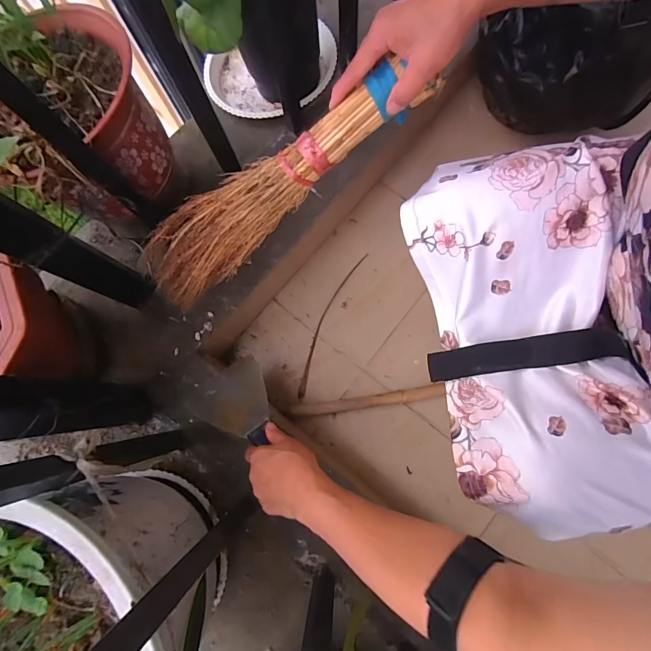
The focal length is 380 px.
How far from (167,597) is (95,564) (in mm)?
61

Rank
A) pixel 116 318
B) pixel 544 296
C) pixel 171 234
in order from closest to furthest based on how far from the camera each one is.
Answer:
pixel 544 296, pixel 171 234, pixel 116 318

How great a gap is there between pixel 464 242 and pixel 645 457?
0.23 m

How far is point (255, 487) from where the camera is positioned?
0.41m

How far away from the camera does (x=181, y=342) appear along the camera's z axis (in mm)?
554

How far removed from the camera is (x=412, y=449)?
620 mm

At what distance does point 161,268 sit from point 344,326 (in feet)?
1.06

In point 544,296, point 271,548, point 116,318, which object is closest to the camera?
point 544,296

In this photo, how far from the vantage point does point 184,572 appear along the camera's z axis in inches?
11.30

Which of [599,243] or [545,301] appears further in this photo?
[545,301]

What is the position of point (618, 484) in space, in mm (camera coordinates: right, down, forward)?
(235, 128, 303)

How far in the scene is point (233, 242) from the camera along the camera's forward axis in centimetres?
44.1

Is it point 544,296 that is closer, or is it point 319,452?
point 544,296

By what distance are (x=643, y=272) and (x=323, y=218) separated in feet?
1.76

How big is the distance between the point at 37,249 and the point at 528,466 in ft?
1.58

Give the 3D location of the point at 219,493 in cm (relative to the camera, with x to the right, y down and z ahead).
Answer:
(-13.9, 22.1, 49.7)

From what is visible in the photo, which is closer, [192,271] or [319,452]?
[192,271]

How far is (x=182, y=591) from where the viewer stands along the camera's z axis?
26.9cm

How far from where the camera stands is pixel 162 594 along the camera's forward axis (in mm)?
254

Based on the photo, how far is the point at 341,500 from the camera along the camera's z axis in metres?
0.33

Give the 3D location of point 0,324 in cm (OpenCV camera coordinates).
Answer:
(-30.7, -0.1, 35.6)

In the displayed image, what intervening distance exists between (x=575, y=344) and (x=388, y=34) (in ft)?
1.09

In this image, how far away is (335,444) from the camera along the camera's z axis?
0.62 m
